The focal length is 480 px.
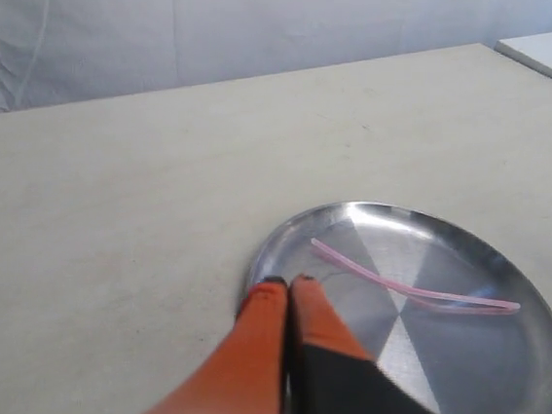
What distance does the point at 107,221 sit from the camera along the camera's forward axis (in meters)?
0.458

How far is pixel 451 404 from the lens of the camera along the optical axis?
35.3 centimetres

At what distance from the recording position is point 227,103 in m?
0.653

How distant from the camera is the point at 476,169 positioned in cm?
59.8

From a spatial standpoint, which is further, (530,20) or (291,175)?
(530,20)

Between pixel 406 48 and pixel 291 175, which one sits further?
pixel 406 48

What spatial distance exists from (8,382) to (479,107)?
2.249 feet

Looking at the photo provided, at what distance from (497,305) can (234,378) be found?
409 millimetres

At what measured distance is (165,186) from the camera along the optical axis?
19.93 inches

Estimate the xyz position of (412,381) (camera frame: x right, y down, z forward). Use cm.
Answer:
(10.1, 12.9, 36.3)

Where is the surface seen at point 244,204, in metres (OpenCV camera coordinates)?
(-0.032, -0.003, 0.499)

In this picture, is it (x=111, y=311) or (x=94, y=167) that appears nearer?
(x=111, y=311)

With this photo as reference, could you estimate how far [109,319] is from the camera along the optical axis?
380 mm

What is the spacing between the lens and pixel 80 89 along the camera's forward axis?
2.401ft

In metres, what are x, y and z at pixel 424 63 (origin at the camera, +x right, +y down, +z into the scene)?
(0.263, -0.253, 0.834)

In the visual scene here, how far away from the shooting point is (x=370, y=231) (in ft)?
1.574

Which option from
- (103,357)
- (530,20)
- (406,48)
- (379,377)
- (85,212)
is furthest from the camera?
(530,20)

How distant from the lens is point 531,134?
0.679 m

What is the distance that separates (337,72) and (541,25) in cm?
63.1

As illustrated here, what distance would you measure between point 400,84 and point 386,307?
46.2cm

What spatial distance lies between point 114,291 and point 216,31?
518 millimetres

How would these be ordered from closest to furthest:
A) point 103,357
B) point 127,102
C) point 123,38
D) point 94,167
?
point 103,357
point 94,167
point 127,102
point 123,38

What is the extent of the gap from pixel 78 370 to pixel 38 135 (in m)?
0.308
